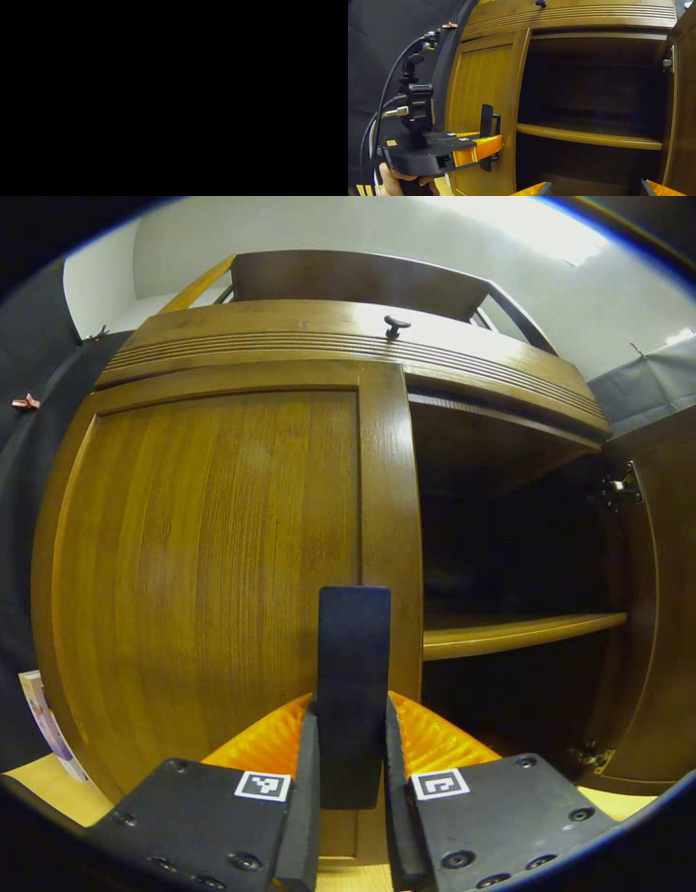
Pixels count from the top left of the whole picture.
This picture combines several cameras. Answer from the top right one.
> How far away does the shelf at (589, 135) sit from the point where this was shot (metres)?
about 0.306 m
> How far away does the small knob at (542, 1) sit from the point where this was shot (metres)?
about 0.367 m
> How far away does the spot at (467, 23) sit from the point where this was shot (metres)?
about 0.529 m
